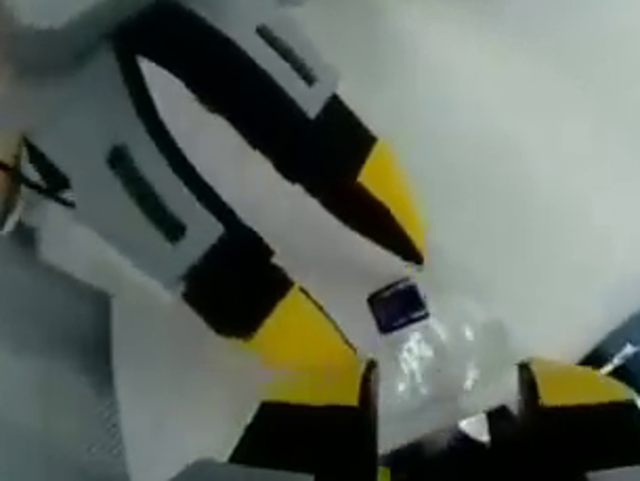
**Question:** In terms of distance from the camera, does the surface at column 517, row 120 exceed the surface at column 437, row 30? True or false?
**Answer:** False.

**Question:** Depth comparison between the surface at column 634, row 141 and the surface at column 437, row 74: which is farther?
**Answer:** The surface at column 437, row 74.

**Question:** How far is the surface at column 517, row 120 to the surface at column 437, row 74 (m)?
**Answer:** Around 0.072 metres.

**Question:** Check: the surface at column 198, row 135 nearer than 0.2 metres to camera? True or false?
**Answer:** False.

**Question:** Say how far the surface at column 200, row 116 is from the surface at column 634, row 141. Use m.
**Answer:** Around 0.287 metres.

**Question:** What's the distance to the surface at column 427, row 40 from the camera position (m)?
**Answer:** Around 0.312 metres.

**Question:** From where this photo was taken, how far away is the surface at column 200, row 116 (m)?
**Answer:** Around 0.299 metres.

